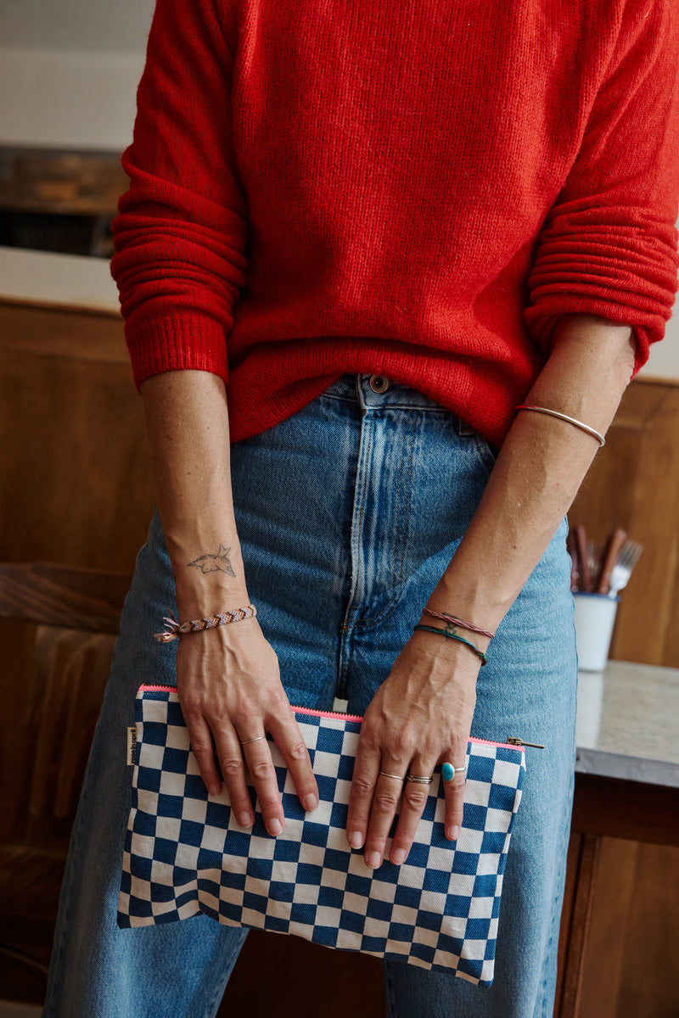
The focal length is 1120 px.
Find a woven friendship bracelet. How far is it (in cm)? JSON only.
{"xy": [203, 623], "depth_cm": 77.7}
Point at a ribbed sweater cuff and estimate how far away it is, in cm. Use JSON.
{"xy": [176, 345], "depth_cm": 80.1}
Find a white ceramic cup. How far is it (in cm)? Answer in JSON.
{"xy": [593, 629], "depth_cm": 144.7}
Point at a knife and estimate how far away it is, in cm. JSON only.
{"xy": [583, 558], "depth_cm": 143.8}
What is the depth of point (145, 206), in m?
0.824
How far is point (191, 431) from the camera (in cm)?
80.4
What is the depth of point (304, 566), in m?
0.814
